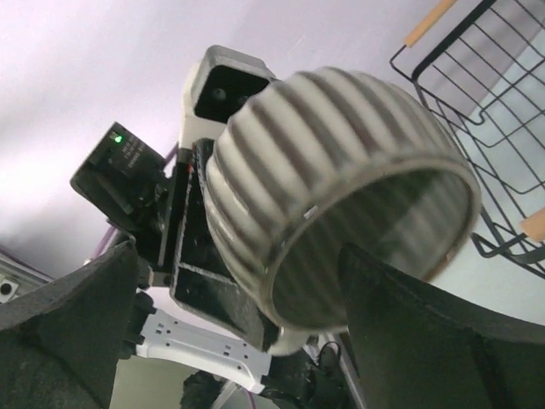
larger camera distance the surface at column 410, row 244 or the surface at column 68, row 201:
The surface at column 68, row 201.
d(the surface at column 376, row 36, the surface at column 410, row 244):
657 millimetres.
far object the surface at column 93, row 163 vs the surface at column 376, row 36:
The surface at column 376, row 36.
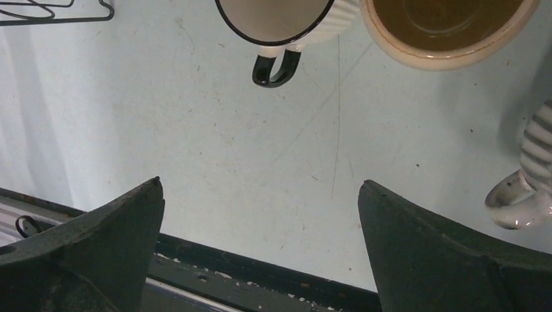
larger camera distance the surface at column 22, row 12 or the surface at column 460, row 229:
The surface at column 22, row 12.
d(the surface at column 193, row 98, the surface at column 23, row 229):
432 millimetres.
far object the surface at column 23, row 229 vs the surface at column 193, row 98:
The surface at column 23, row 229.
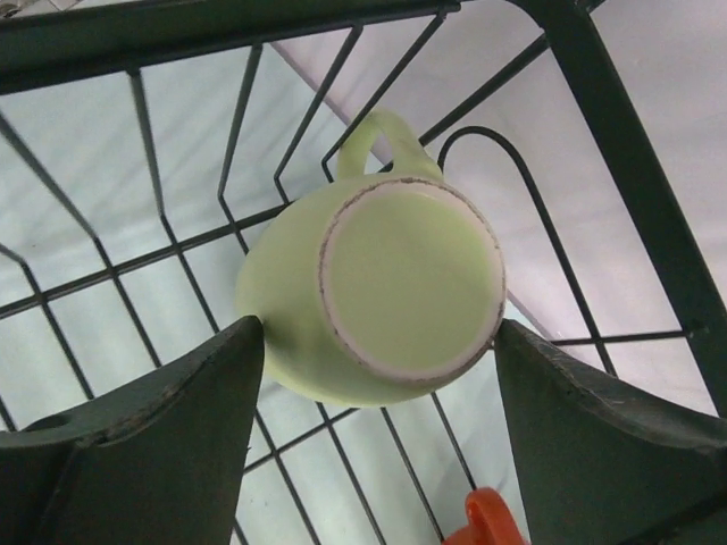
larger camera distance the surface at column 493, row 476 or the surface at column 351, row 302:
The surface at column 493, row 476.
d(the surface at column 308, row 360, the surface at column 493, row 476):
193 millimetres.
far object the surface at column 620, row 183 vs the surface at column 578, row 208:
The surface at column 578, row 208.
